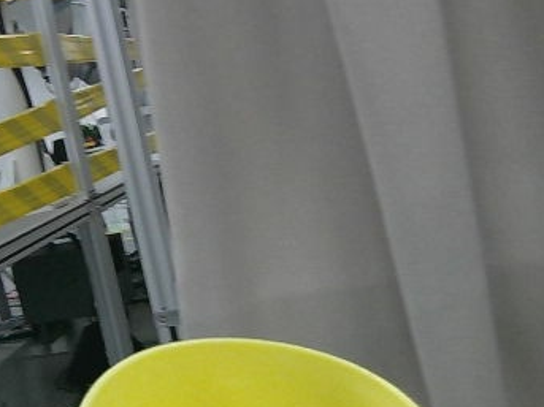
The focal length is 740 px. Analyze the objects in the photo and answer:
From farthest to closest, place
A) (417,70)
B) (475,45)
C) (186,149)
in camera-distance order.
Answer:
1. (186,149)
2. (475,45)
3. (417,70)

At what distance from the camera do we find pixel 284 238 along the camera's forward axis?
0.822 meters

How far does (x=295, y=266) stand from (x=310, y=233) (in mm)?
40

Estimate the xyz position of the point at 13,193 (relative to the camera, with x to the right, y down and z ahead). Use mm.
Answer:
(-643, -23, 1782)

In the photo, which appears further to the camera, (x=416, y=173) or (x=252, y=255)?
(x=252, y=255)

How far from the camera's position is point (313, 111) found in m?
0.811

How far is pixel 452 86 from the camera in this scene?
688mm

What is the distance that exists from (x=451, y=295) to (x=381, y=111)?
18.1 centimetres

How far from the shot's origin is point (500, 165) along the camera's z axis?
0.758m

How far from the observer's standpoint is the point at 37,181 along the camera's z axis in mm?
1907

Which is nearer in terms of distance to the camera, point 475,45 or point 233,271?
point 475,45

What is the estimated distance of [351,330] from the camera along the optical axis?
32.79 inches

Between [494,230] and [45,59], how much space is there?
1.580 m

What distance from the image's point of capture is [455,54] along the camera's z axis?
732mm

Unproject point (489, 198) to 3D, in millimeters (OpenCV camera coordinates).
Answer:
(216, -5, 765)

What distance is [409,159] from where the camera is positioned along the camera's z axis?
0.686 metres

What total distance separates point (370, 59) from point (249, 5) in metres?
0.181

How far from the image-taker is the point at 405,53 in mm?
674

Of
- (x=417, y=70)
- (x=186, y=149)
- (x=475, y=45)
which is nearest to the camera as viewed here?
(x=417, y=70)

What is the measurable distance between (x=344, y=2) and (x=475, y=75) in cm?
15.9

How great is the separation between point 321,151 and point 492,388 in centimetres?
29.2

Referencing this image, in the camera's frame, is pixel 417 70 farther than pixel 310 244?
No

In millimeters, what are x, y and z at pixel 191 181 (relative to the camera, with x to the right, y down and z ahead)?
(-88, -24, 797)
